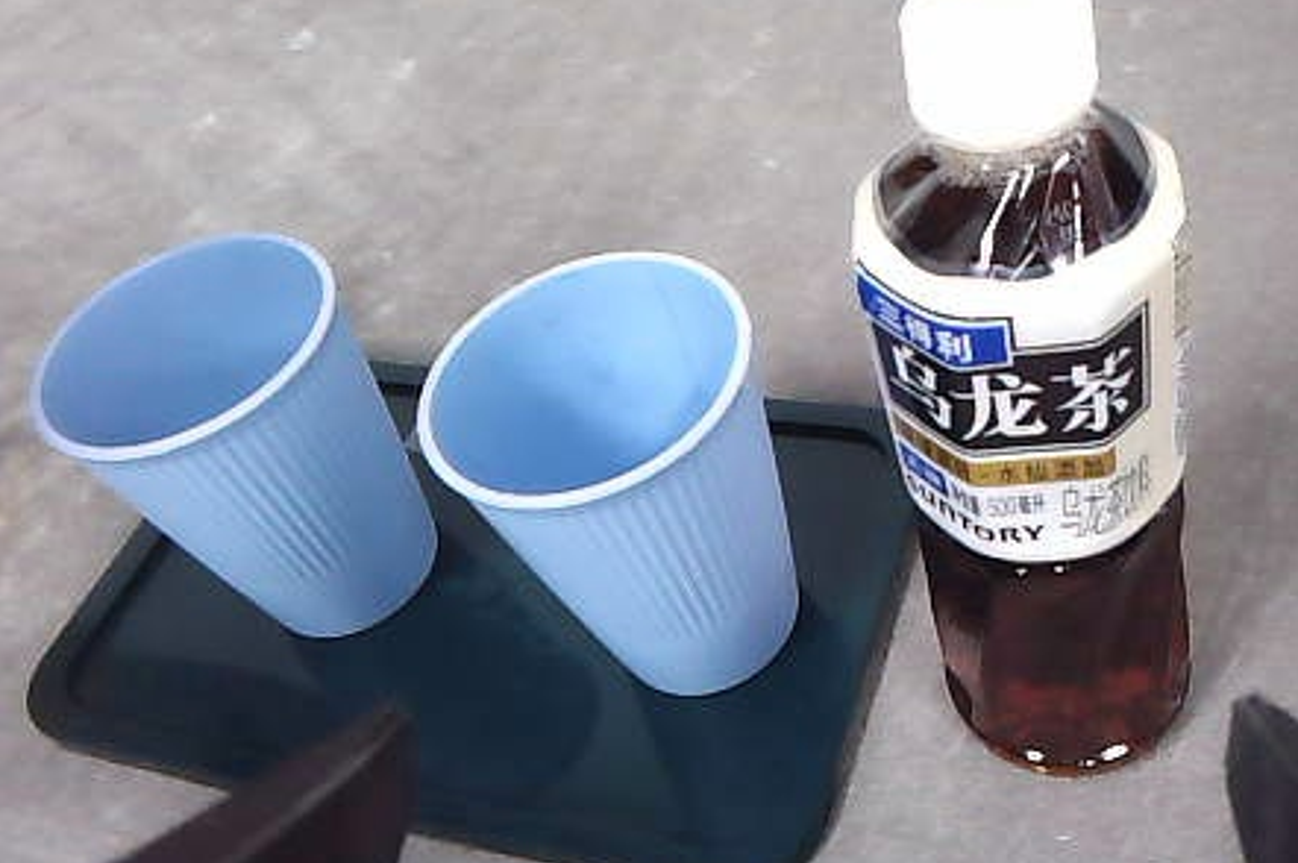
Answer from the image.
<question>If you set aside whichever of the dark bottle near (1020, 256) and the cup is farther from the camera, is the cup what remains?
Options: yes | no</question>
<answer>no</answer>
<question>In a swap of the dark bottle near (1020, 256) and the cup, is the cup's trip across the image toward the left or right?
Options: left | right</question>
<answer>right</answer>
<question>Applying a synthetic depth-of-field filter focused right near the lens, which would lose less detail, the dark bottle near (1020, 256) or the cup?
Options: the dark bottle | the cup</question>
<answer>the dark bottle</answer>
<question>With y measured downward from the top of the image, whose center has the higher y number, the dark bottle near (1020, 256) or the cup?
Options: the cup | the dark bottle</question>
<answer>the cup</answer>
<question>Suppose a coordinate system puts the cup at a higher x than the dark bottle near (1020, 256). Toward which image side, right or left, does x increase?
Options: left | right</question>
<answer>left</answer>
